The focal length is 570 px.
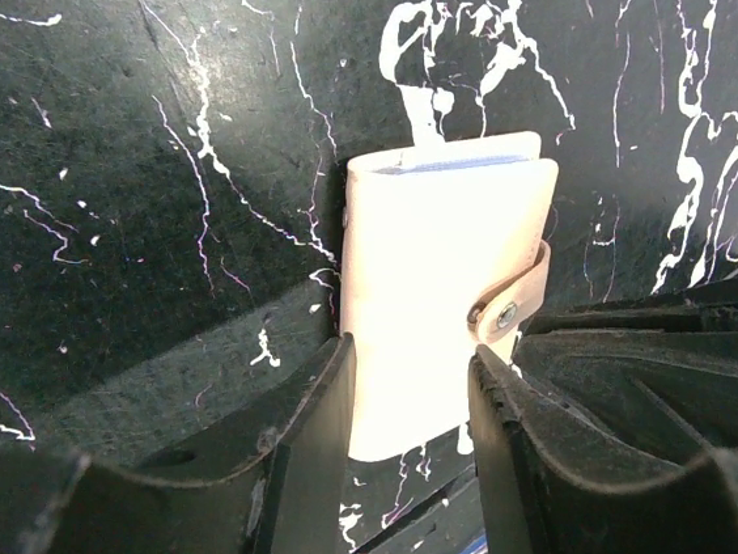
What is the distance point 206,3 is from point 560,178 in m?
0.141

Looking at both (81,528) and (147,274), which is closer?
(81,528)

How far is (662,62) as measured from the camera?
0.694 ft

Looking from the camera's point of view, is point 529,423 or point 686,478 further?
point 529,423

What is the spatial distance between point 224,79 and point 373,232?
5.6 cm

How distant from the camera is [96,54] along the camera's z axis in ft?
0.386

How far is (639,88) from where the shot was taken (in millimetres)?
211

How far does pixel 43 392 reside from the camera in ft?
0.476

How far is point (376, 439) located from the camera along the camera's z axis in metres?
0.199

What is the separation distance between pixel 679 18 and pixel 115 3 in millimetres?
196

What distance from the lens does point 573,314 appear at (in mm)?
175

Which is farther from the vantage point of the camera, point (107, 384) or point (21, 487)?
point (107, 384)

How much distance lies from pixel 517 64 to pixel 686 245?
0.181 meters

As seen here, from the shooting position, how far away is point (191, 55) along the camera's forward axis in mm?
127

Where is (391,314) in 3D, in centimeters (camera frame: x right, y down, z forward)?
(0.8, 1.2, 17.7)

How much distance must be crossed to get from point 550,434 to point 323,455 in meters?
0.043

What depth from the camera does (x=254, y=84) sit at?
0.136 metres

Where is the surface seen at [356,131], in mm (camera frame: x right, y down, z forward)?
(-3, -40, 156)

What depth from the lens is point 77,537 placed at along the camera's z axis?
3.8 centimetres

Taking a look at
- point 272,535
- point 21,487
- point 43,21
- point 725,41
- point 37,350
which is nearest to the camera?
point 21,487

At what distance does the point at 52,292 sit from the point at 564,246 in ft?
0.604

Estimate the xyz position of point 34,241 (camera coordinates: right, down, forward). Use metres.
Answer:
(-0.072, -0.008, 0.128)

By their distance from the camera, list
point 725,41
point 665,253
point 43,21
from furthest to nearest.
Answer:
1. point 665,253
2. point 725,41
3. point 43,21
